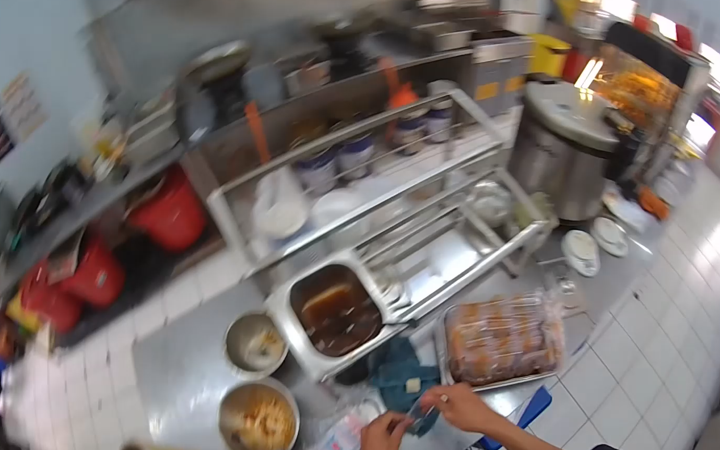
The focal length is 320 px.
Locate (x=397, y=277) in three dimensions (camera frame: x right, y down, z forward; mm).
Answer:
(102, 139, 849)

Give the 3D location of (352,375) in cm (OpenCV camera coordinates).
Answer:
(-1.7, 32.1, 63.4)

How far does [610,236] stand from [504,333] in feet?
1.886

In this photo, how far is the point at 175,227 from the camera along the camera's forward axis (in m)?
1.744

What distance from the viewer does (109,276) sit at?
1.567m

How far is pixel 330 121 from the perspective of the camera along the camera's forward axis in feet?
6.791

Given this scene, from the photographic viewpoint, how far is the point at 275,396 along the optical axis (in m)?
0.652

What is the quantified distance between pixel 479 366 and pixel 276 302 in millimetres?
432

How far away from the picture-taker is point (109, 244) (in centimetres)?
152.2

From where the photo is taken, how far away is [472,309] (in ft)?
2.291

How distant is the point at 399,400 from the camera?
0.614 metres

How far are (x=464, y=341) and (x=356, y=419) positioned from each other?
286 millimetres

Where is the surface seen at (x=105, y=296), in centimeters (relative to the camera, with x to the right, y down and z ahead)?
(-170.6, 42.7, 159.5)

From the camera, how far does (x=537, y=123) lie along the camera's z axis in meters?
0.799

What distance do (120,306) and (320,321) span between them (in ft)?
6.453

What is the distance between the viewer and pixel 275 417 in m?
0.626

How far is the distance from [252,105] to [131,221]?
98.1cm
